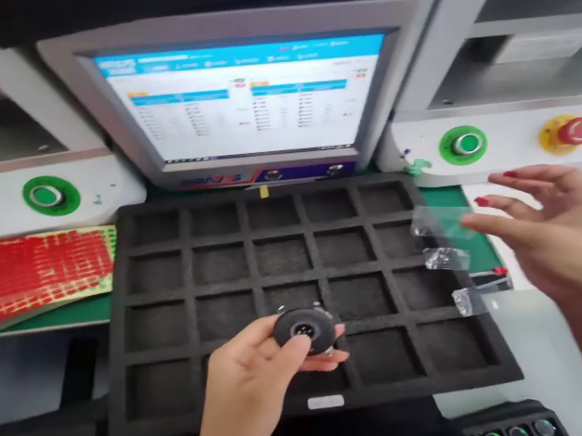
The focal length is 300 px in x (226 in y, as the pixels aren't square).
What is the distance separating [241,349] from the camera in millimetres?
183

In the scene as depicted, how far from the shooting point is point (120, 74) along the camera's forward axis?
10.21 inches

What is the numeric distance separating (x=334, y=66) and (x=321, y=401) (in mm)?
371

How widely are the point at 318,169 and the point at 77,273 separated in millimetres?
326

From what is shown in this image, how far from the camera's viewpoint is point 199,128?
0.320m

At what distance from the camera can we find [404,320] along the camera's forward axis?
262 millimetres

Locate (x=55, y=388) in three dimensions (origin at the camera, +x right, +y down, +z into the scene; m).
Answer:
(-0.593, 0.569, 0.652)

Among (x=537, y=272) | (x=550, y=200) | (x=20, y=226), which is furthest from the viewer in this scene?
(x=20, y=226)

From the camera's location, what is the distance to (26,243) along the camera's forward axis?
1.089 feet

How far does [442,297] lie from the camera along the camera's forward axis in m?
0.302

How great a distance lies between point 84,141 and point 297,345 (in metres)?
0.338

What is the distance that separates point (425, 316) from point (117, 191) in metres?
0.377

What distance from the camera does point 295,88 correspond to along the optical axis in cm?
29.2

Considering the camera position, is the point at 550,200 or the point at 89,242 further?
the point at 89,242

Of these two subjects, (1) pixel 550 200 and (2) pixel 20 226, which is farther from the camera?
(2) pixel 20 226

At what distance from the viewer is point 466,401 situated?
69.7cm

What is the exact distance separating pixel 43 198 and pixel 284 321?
0.323 m

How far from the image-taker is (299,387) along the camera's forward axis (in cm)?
24.8

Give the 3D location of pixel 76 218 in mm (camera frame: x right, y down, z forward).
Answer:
(-250, 4, 348)

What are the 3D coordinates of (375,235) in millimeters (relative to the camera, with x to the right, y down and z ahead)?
(91, 28, 324)

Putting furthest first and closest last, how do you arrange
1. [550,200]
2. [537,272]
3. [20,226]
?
[20,226] > [550,200] > [537,272]

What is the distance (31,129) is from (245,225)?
27.3 centimetres
